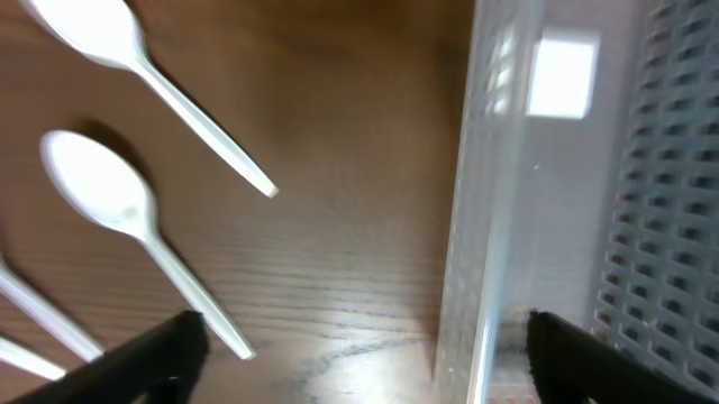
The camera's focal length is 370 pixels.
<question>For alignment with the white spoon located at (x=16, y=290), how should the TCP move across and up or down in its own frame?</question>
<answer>The sideways and vertical offset from the gripper's axis to the white spoon located at (x=16, y=290) is 20.7 cm left and 7.0 cm down.</answer>
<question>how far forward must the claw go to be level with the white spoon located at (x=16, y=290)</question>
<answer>10.0 cm ahead.</answer>
